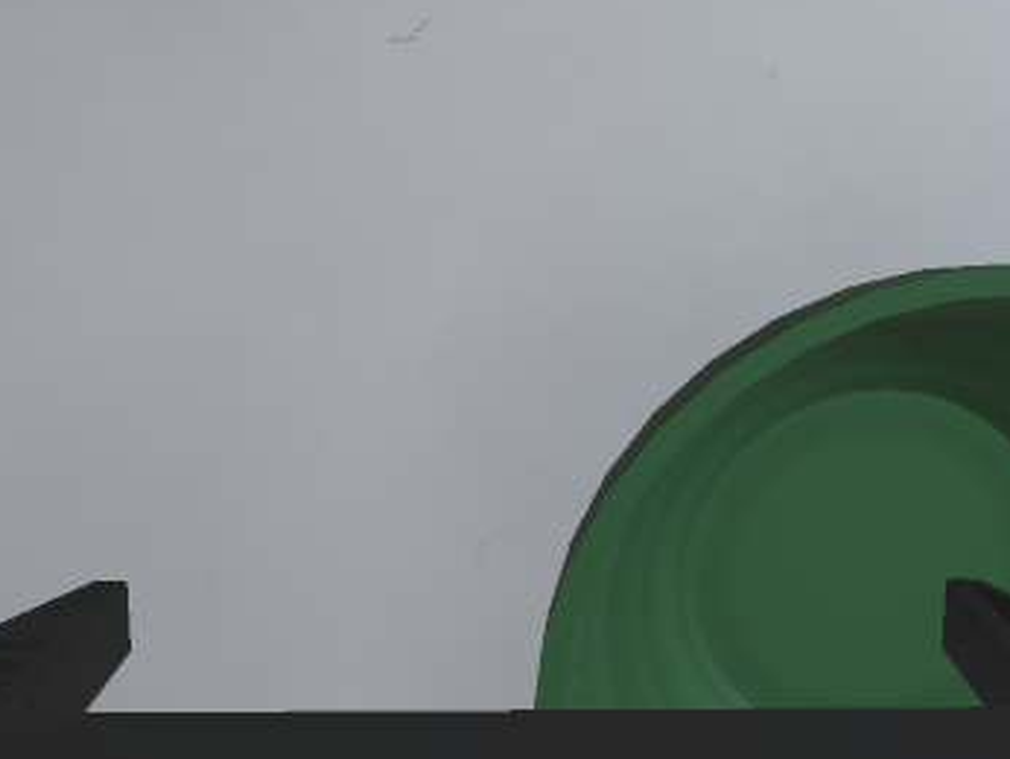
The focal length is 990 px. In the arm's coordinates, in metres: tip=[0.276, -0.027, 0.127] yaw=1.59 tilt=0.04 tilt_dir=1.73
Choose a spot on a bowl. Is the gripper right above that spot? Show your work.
Bowl: pixel (1002, 480)
Spot straight below the gripper: (535, 522)
Offset right in the picture ≈ 0.069 m
Offset up in the picture ≈ 0.007 m
Picture right, in the arm's axes = (cos(yaw), sin(yaw)) = (cos(1.59), sin(1.59)) = (-0.019, 1.000)
Picture up, in the arm's axes = (-sin(yaw), cos(yaw)) = (-1.000, -0.019)
Move = offset right * picture right + offset up * picture up = 0.069 * (-0.019, 1.000) + 0.007 * (-1.000, -0.019) = (-0.008, 0.069) m
Target = tip + move = (0.276, -0.027) + (-0.008, 0.069) = (0.268, 0.042) m
Distance to move = sqrt((-0.008)^2 + 0.069^2) = 0.069 m
Lined up (within 0.02 m)? 0.069 >= 0.02, so no
